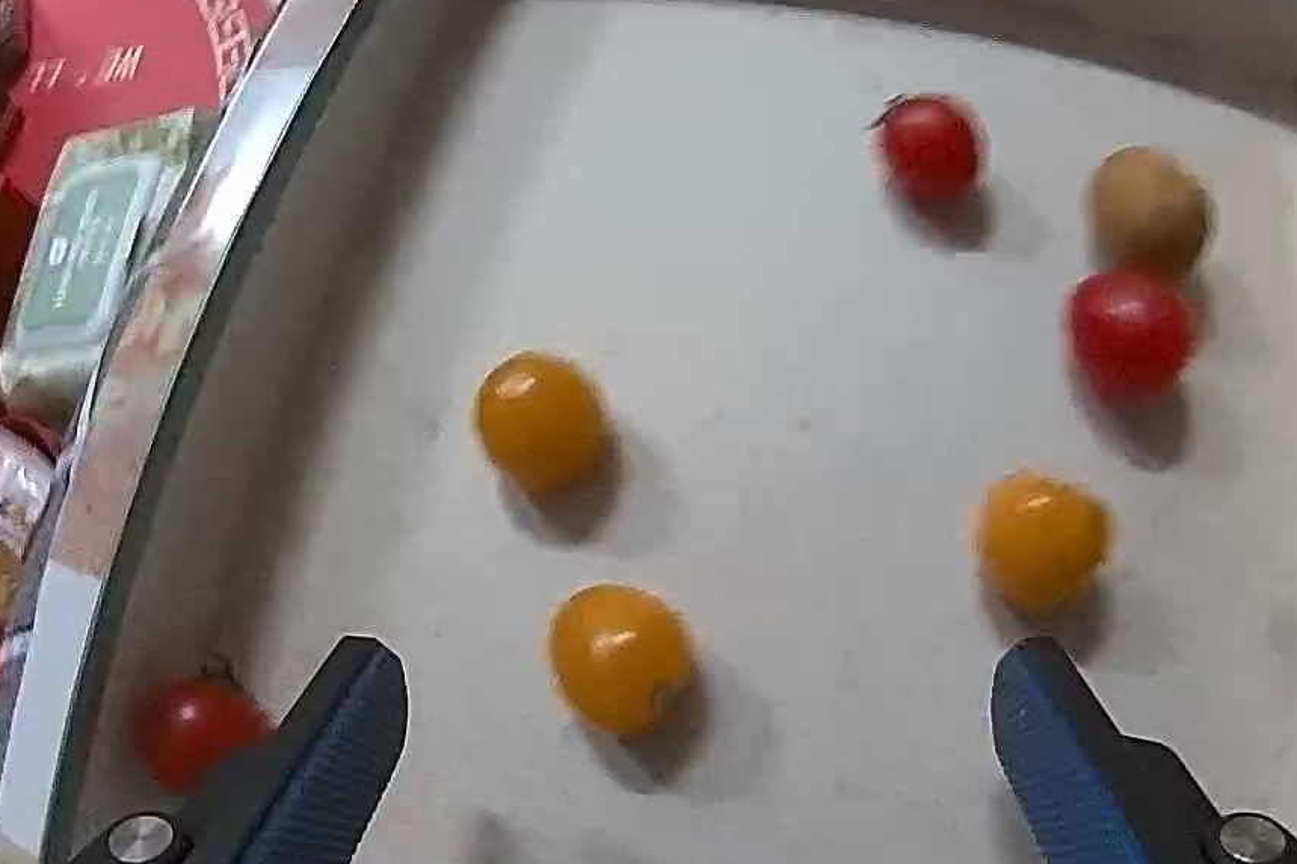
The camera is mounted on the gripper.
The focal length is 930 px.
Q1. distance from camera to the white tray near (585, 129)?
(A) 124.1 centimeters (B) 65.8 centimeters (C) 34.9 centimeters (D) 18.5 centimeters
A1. D

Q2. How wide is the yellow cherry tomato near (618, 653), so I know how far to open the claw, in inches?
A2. 0.8 inches

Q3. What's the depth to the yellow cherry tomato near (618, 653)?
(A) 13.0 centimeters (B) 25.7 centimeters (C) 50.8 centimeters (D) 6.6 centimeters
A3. A

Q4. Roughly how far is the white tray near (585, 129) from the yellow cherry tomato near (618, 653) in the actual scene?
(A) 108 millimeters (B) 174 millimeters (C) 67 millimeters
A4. A

